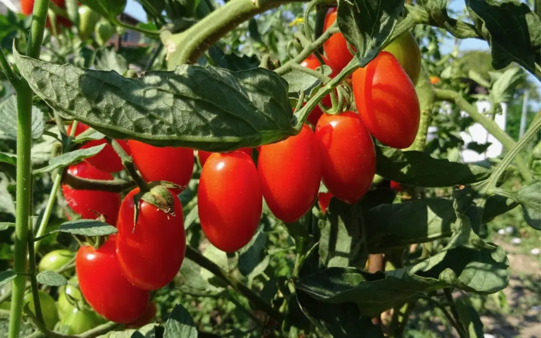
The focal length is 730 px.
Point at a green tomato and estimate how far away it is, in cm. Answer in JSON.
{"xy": [407, 54], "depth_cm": 35.8}
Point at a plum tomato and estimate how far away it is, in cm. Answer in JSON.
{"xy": [230, 200], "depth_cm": 32.1}
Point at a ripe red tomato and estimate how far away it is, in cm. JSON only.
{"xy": [150, 243], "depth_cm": 33.1}
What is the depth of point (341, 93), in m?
0.34
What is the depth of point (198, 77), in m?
0.25
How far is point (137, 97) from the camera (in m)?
0.25
